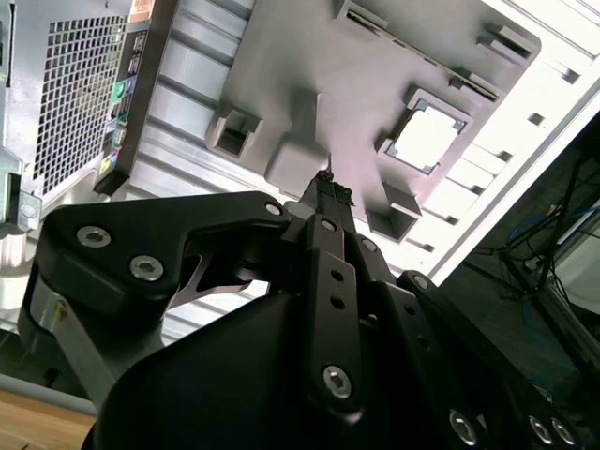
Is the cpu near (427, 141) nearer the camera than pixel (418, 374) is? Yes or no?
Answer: No
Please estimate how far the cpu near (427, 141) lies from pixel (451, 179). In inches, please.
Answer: Close to 2.5 inches.
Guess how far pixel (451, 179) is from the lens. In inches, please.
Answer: Around 14.3 inches.
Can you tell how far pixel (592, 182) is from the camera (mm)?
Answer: Maybe 1201 millimeters.
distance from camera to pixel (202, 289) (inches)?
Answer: Approximately 4.0 inches.
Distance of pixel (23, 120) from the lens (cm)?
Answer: It's about 18.4 centimeters away.
